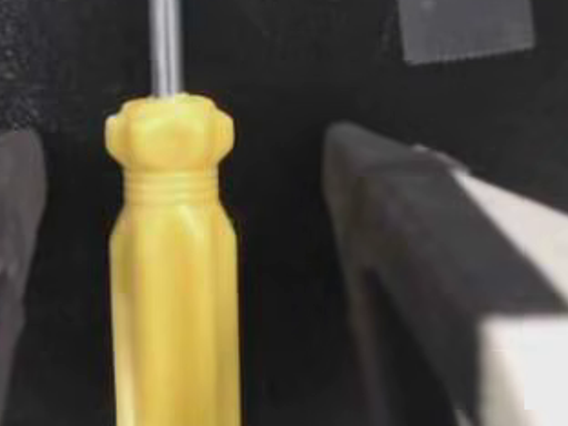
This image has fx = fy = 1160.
Along the viewing direction, how far away is the spot at (321, 57)?
6.6 inches.

Camera distance of the spot at (255, 408)?
6.9 inches.

For this image, is the camera closer to the spot at (195, 166) or not, when compared with the spot at (414, 88)? Write 1 for yes and 0 for no.
1

depth from camera for the spot at (283, 317)
6.8 inches.

How far into the scene is the spot at (106, 330), counting from the camera?
6.7 inches.

